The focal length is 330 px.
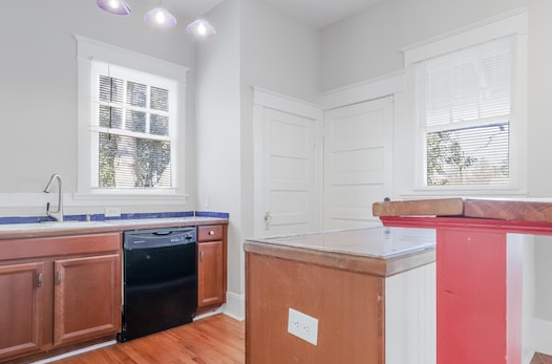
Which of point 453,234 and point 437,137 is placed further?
point 437,137

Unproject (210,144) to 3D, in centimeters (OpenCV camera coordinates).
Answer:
(-72, -41, 367)

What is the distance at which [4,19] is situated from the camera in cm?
272

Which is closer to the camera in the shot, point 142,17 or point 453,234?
point 453,234

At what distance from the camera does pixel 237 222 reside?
3.30m

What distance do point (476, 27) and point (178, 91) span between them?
2939mm

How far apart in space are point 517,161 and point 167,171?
327 cm

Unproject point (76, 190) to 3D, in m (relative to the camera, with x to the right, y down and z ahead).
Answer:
(-1.82, 0.08, 3.02)

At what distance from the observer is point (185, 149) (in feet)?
12.4

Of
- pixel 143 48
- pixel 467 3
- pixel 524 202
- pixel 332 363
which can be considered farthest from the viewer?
pixel 143 48

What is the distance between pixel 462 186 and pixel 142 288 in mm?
2872

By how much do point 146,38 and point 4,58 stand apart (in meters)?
1.27

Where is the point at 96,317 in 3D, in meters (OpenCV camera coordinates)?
(-1.34, 1.01, 2.46)

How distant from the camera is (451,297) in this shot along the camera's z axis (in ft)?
1.82

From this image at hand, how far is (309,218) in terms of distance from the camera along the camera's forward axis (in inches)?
157

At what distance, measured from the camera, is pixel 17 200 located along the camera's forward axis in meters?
2.71

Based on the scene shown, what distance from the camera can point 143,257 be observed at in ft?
8.96

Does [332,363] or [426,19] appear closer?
[332,363]

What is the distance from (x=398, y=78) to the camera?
339 centimetres

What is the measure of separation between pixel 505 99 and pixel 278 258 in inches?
105

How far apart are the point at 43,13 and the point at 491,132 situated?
13.0 feet

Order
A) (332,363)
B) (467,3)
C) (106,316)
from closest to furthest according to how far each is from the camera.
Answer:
1. (332,363)
2. (106,316)
3. (467,3)

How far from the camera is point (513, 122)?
8.87 feet
